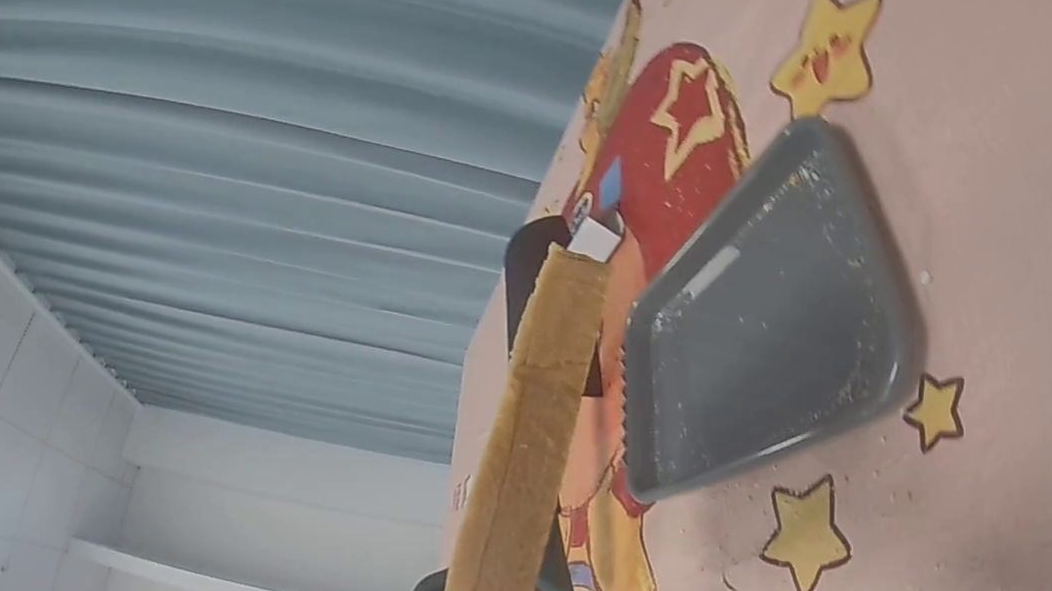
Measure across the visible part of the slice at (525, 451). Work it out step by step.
Real span ≈ 1.4 cm
Edge pixels: (486, 440), (567, 463)
Apparent span = √((567 - 486)² + (463 - 440)²) = 84 px
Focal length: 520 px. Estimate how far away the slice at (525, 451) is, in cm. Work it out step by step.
Depth = focal length × real span / apparent span = 520 × 1.4 / 84 = 8.7 cm
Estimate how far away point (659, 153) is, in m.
0.302
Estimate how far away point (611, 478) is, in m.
0.283
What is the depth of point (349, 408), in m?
3.018
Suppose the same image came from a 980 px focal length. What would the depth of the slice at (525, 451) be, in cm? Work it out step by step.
Depth = focal length × real span / apparent span = 980 × 1.4 / 84 = 16.3 cm
